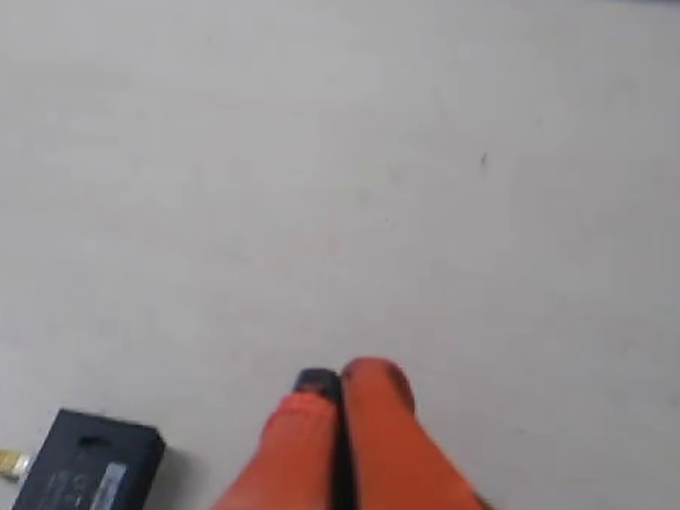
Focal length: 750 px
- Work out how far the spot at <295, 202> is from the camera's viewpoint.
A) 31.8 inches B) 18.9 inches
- B
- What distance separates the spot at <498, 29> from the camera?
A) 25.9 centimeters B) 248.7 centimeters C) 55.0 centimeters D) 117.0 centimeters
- C
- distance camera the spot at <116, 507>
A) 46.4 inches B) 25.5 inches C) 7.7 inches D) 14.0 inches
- D
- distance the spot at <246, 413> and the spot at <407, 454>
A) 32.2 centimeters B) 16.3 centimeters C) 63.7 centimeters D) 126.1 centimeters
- A
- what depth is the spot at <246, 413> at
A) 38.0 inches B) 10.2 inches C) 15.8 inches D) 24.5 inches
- C
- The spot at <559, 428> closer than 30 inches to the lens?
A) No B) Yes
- B
